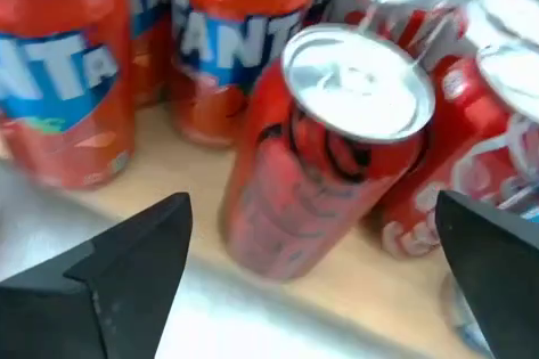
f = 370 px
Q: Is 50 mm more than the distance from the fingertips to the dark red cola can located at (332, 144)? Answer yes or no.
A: Yes.
